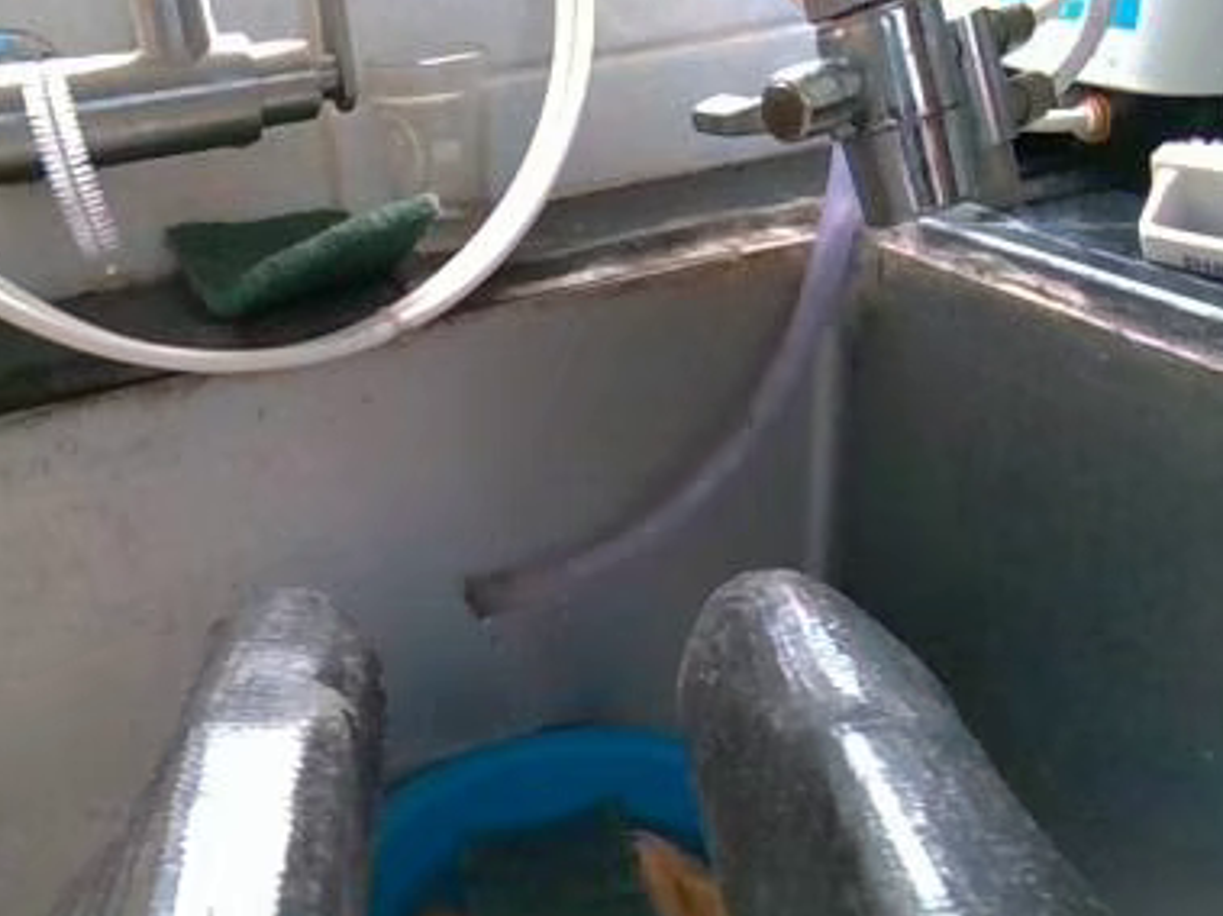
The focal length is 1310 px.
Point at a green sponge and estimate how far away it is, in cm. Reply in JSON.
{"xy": [250, 269], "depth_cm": 38.2}
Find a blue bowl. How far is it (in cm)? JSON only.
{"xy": [537, 778], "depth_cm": 43.6}
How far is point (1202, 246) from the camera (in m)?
0.315
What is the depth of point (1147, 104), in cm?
37.7
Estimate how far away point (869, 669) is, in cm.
7.8
